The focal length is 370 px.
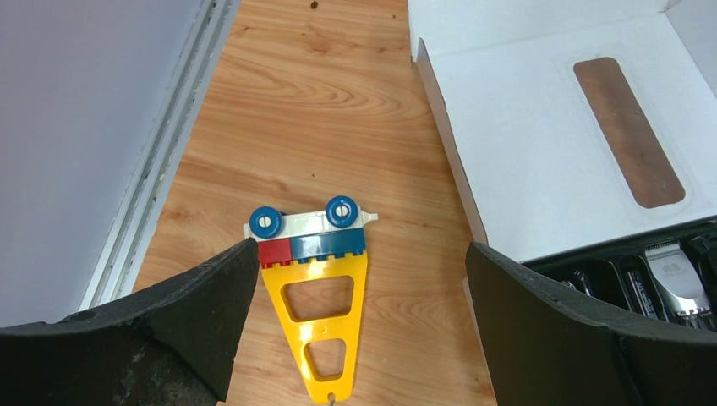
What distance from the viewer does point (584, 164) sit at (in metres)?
0.314

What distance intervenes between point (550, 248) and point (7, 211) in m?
0.444

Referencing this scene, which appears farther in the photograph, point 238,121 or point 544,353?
point 238,121

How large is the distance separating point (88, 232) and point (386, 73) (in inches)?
14.30

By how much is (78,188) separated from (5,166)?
7.3 centimetres

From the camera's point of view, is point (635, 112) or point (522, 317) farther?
point (635, 112)

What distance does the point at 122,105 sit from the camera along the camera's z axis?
391mm

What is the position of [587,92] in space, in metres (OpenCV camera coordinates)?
(0.206, -0.106, 0.336)

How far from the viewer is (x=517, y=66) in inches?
13.63

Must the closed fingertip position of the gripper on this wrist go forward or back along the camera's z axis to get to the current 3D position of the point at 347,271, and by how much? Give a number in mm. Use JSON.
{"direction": "forward", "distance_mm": 176}

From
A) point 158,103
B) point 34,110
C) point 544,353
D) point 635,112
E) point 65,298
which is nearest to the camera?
point 544,353

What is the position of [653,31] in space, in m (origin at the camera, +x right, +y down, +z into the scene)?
(0.282, -0.171, 0.354)

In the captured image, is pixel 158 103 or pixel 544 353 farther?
pixel 158 103

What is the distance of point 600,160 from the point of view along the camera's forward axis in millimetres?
315

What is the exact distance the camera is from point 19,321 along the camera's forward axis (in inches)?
12.97

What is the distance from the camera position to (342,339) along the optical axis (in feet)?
1.042

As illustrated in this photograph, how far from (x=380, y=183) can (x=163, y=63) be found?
307mm

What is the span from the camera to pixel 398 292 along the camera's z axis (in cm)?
34.6

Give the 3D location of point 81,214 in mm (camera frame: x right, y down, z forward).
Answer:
(-291, 8, 370)

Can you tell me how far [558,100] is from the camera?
1.095 ft

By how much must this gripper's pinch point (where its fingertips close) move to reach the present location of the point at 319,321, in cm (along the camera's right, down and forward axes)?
(-3.9, 8.3, 17.0)

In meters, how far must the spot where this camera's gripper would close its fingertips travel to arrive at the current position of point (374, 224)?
0.213

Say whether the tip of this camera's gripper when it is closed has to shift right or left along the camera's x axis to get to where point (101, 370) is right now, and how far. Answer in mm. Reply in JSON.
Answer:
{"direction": "left", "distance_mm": 42}

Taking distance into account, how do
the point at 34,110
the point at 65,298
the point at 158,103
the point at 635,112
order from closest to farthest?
the point at 34,110 → the point at 635,112 → the point at 65,298 → the point at 158,103

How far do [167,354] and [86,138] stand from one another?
14.74 inches

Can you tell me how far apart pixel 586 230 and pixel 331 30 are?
0.335 meters

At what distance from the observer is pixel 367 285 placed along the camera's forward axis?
0.348 meters
